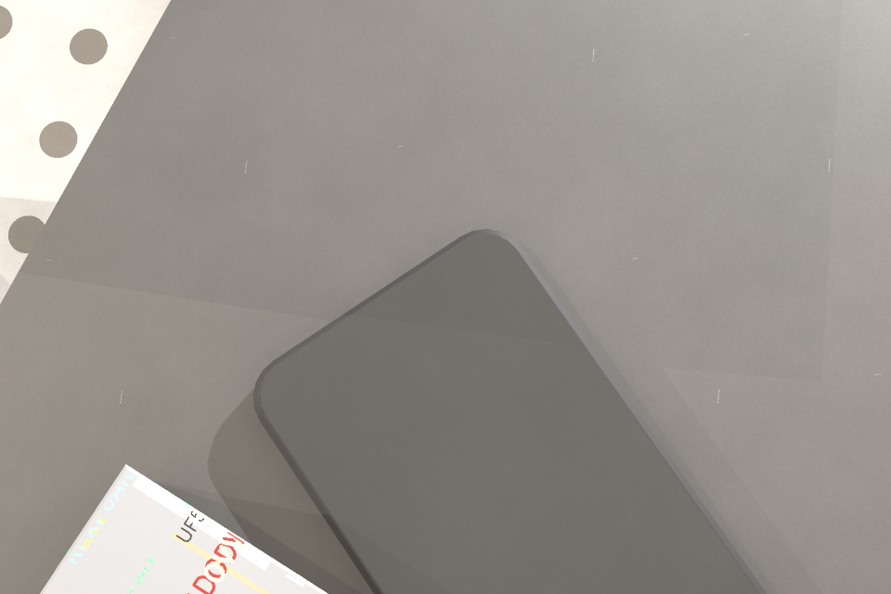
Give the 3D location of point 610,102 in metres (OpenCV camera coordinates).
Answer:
(0.042, -0.049, 0.485)

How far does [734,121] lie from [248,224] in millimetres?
125

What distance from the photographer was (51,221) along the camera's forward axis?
0.482m

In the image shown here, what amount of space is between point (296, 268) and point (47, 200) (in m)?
0.580

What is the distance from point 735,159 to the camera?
48.1 centimetres

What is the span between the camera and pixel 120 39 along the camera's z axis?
1.047 meters

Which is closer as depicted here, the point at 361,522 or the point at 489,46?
the point at 361,522

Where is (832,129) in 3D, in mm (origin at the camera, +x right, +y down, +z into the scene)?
(97, -42, 482)

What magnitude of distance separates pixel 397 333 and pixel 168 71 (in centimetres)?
9.2

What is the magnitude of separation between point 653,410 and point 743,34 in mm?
100

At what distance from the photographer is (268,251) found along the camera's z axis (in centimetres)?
47.9

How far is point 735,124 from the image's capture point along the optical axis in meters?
0.483

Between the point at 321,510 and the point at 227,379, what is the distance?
0.042 metres

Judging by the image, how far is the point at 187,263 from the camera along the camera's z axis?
0.479 metres

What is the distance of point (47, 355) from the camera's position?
475 millimetres

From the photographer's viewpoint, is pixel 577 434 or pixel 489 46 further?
pixel 489 46

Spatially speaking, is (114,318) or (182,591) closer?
(182,591)

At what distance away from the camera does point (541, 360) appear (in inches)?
18.23

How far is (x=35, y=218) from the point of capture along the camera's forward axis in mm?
1026

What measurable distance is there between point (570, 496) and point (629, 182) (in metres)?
0.082

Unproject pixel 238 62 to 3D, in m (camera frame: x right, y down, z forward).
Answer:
(-0.053, -0.060, 0.490)
